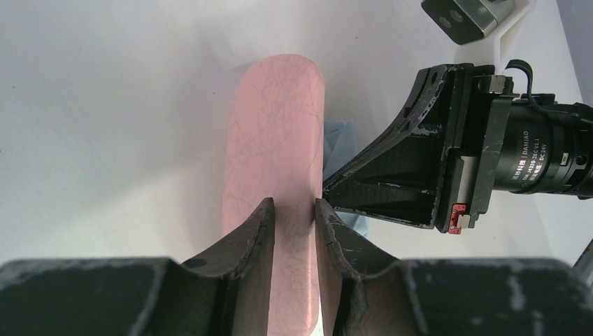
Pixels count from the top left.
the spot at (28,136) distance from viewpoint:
16 centimeters
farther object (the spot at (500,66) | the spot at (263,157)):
the spot at (500,66)
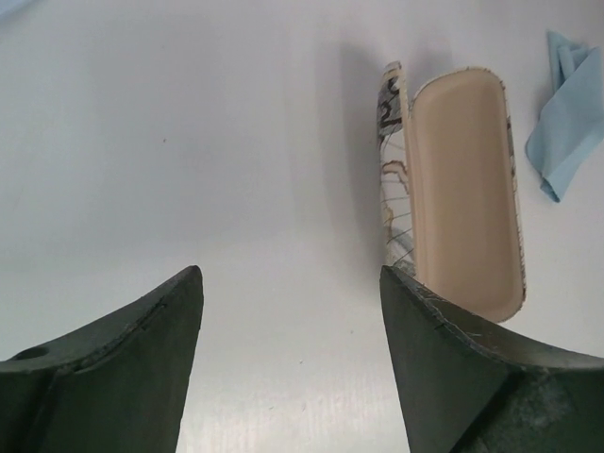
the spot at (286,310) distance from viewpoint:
25 centimeters
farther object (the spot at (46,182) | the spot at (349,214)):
the spot at (349,214)
